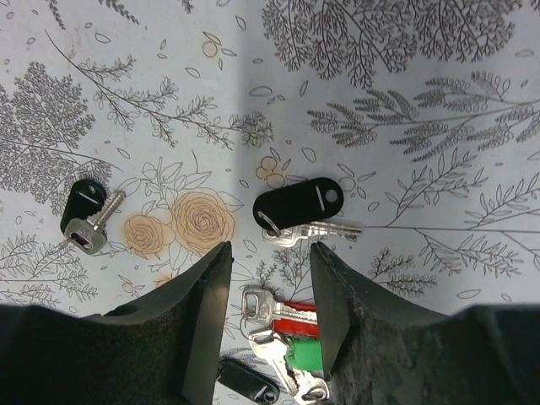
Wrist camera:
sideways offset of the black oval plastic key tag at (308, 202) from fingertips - 1.9 centimetres right.
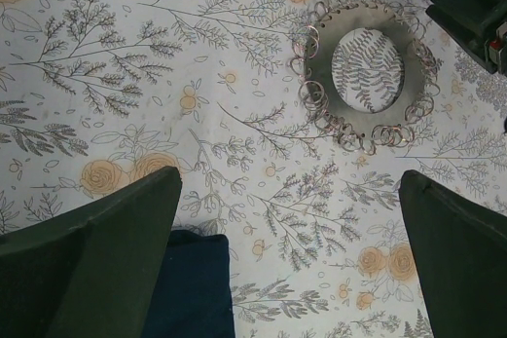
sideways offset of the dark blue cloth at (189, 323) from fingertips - 7.5 centimetres left.
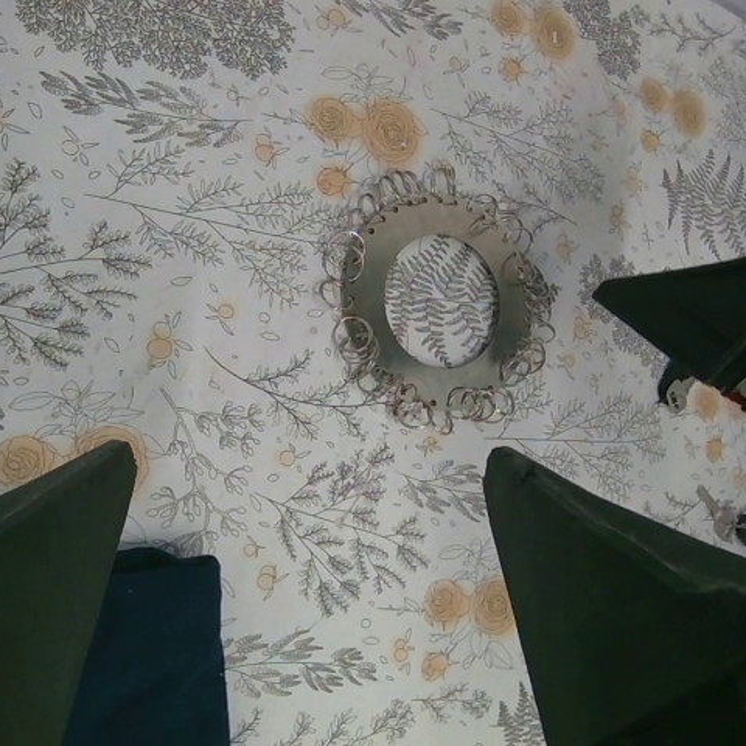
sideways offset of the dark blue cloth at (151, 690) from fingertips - 7.4 centimetres left.
